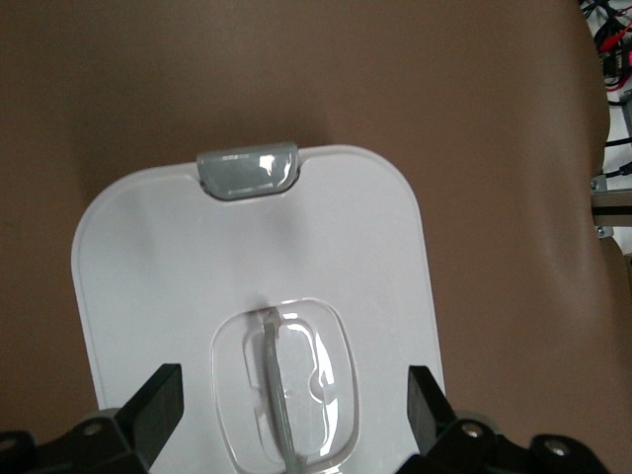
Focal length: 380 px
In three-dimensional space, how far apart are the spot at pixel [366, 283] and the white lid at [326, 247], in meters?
Around 0.039 meters
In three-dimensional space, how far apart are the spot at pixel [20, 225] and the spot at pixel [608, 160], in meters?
Around 0.673 meters
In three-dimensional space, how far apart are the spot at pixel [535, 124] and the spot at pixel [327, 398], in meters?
Around 0.409 meters
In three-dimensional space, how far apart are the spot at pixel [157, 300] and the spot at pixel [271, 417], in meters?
Around 0.111 meters
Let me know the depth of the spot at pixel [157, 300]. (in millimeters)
Around 244 millimeters
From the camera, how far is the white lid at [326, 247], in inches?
Around 10.4 inches
